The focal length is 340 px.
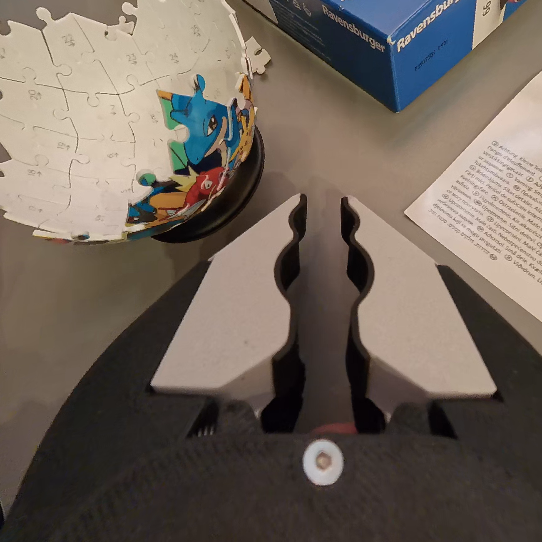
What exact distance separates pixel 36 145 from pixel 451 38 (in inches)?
8.41

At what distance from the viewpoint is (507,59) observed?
0.470 feet

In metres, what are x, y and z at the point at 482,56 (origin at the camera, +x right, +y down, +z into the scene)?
(0.111, -0.113, 0.149)

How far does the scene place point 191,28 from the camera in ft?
0.552

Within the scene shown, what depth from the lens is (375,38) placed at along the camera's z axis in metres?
0.126

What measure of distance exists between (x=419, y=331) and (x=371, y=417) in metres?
0.078

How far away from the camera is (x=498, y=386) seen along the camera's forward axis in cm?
6.1

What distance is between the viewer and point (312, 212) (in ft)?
0.554

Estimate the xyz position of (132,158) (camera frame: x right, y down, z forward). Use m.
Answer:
(-0.079, -0.068, 0.207)

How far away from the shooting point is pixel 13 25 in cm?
16.6

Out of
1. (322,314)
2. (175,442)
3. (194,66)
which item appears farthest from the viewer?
(194,66)

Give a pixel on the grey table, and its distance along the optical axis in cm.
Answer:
[334, 144], 17.3 cm

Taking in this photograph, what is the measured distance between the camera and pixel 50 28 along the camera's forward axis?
0.172 m

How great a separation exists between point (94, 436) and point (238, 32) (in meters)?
0.150

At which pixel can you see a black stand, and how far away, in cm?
(237, 200), 18.2 cm

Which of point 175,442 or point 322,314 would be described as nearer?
point 175,442

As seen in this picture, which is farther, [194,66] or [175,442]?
[194,66]

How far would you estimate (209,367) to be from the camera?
0.238 ft
